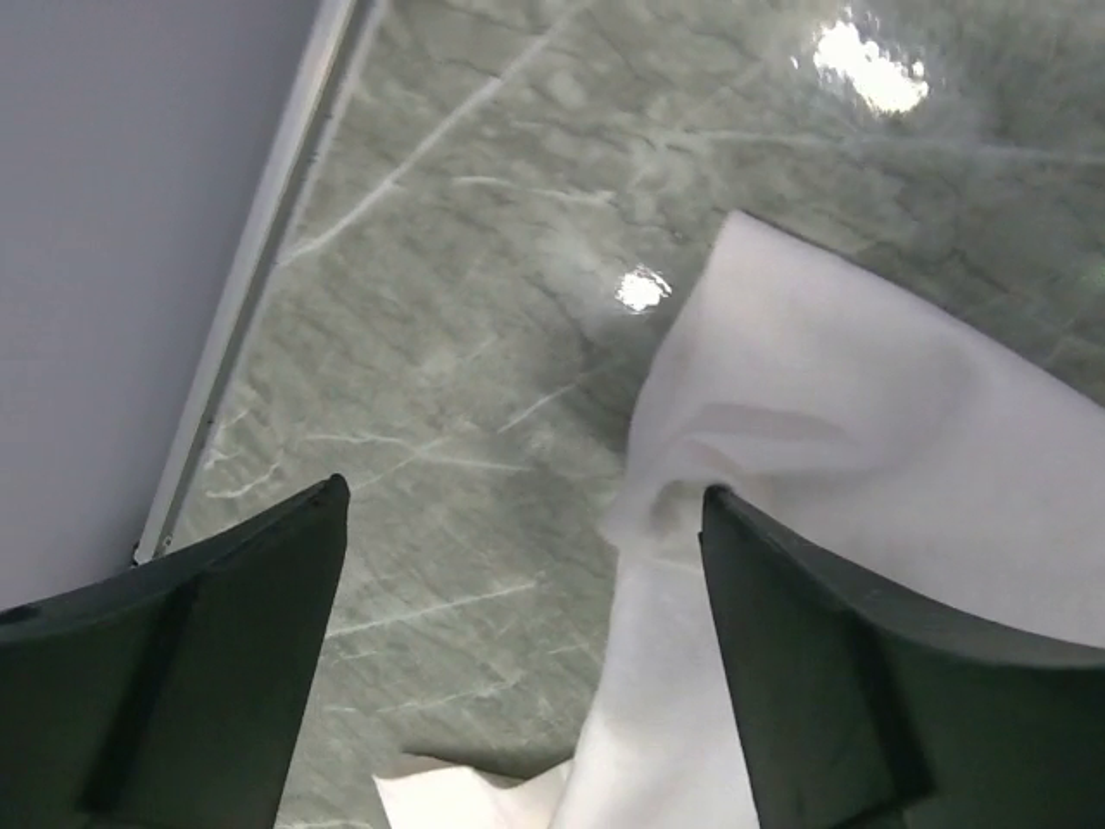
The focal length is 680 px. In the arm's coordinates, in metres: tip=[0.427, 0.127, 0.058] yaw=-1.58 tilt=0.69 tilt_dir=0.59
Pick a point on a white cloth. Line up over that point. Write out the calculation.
White cloth: at (900, 439)
Spot straight below the gripper: (596, 439)
Error right in the picture ~ 0.073 m
Error up in the picture ~ 0.015 m
Picture right, in the arm's axes = (cos(yaw), sin(yaw)) = (cos(-1.58), sin(-1.58)) = (-0.009, -1.000)
Picture up, in the arm's axes = (-sin(yaw), cos(yaw)) = (1.000, -0.009)
Move = error right * picture right + error up * picture up = 0.073 * (-0.009, -1.000) + 0.015 * (1.000, -0.009) = (0.014, -0.073) m
Target = tip + move = (0.427, 0.127) + (0.014, -0.073) = (0.441, 0.054) m
Distance to move = sqrt(0.014**2 + (-0.073)**2) = 0.074 m
Lined up before the move (within 0.02 m)? 0.074 >= 0.02, so no
